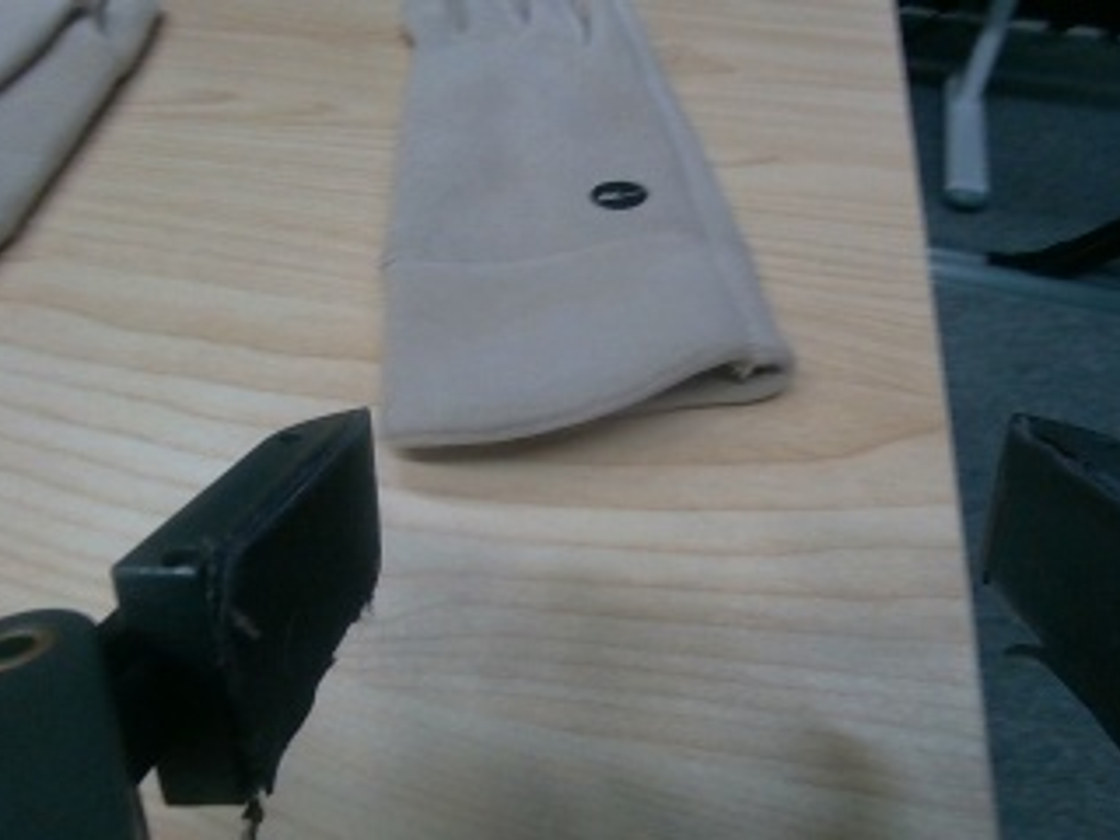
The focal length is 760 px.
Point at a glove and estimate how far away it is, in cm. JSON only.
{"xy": [575, 309], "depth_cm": 17.0}
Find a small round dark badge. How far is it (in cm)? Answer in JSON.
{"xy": [617, 194], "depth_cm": 19.7}
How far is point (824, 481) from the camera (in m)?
0.147
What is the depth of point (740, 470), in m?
0.148
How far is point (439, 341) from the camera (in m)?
0.169
